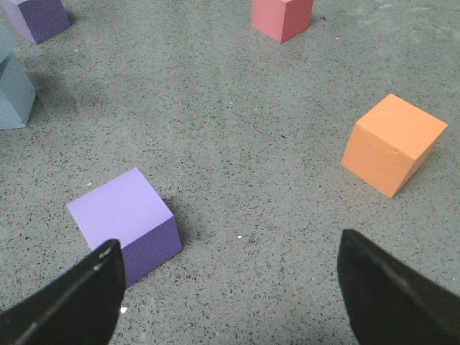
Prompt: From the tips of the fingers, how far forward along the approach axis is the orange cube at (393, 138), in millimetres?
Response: ~205 millimetres

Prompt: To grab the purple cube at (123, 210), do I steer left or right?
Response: left

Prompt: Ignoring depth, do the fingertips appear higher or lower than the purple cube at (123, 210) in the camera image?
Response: lower

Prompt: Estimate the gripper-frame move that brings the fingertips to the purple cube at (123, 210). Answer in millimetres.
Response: 84 millimetres to the left, then 58 millimetres down, then 144 millimetres forward

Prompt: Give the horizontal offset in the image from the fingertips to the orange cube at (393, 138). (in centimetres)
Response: 14.1 centimetres to the right

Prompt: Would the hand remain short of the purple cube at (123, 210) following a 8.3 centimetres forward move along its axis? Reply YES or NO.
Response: YES

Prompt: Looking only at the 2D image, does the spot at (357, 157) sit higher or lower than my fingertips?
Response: higher

